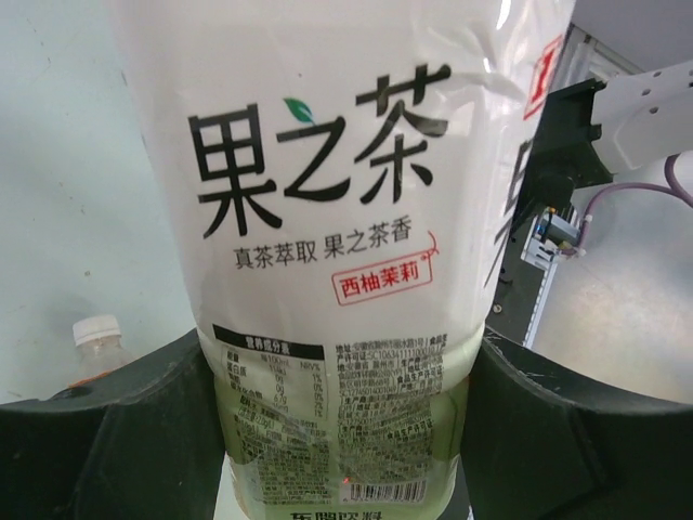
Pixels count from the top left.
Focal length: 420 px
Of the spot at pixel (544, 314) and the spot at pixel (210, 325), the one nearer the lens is the spot at pixel (210, 325).
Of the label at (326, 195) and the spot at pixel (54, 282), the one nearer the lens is the label at (326, 195).
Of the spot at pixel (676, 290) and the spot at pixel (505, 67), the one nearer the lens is the spot at pixel (505, 67).
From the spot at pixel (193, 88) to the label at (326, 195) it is 2.6 cm.
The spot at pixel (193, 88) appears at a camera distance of 6.3 cm.
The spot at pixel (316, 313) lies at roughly 8.1 cm from the camera.
